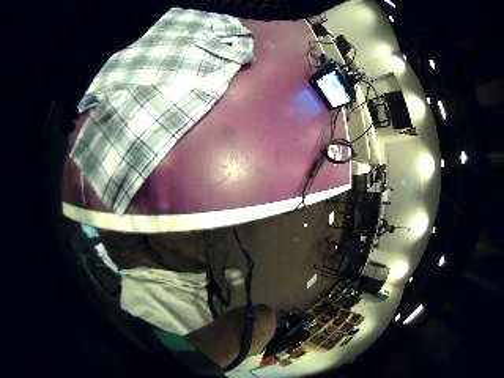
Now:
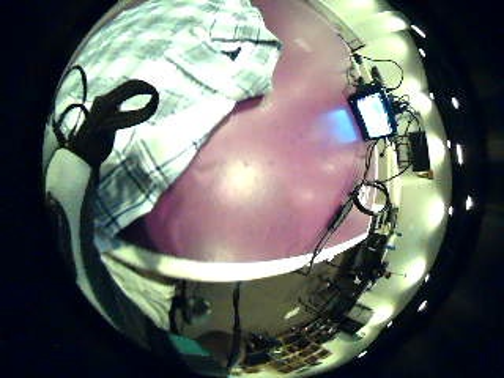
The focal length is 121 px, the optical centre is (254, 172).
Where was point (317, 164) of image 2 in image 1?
[290, 133]
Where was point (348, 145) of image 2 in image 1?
[314, 116]
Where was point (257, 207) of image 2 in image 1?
[257, 165]
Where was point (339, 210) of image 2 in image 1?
[314, 163]
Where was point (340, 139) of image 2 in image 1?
[307, 112]
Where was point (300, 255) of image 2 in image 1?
[293, 197]
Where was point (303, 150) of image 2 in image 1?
[278, 126]
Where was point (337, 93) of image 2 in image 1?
[300, 76]
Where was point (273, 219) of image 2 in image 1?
[269, 172]
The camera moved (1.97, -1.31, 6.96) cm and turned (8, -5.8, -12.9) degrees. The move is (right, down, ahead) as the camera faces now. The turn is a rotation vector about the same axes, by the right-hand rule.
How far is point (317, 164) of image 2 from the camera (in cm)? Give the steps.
Match in image 1: (290, 133)
Lens distortion: small
Without the rotation = (290, 133) rotated by (-8, 5.8, 12.9) degrees = (309, 160)
Parallax in x = 309 - 317 = -8 px, too small to triangulate
Depth by eye ≈ 14.0 cm
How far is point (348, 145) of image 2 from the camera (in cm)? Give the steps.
Match in image 1: (314, 116)
Lens distortion: too large to triangulate
Depth by eye ≈ 17.8 cm
